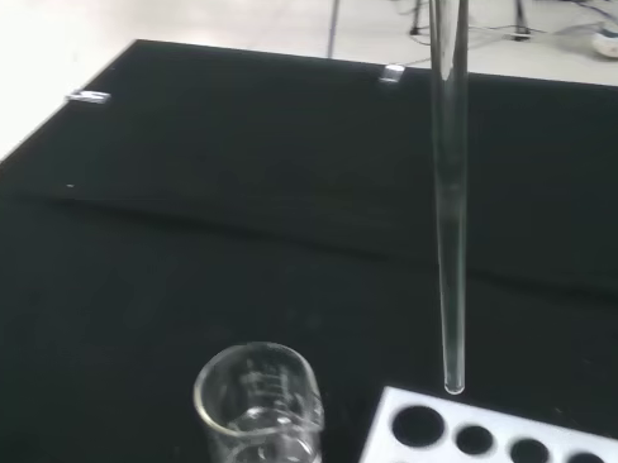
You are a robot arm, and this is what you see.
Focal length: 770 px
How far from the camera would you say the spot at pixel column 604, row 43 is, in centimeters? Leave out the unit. 248.5
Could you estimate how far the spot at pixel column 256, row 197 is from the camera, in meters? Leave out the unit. 0.732
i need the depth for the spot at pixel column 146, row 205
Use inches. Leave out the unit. 28.8
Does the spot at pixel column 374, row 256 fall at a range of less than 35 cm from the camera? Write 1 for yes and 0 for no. 0
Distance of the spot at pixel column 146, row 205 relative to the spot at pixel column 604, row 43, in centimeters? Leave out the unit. 214.9
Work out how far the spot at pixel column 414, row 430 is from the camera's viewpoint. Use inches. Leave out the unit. 16.5
